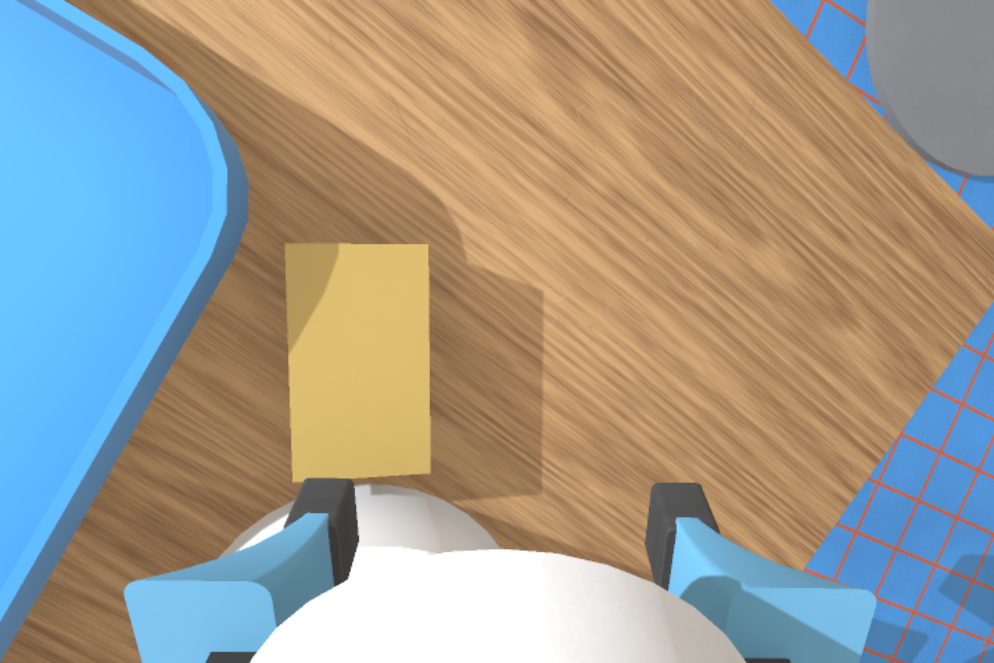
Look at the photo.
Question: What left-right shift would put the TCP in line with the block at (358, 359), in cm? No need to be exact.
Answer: Left: 4 cm

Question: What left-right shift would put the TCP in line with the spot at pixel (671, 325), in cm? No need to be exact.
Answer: Right: 6 cm

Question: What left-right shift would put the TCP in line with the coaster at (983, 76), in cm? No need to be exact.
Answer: Right: 17 cm

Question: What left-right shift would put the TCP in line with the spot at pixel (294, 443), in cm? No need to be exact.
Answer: Left: 6 cm

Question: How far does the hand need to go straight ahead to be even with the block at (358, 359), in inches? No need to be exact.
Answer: ~2 in

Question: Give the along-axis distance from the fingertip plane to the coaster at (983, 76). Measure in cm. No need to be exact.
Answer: ~14 cm

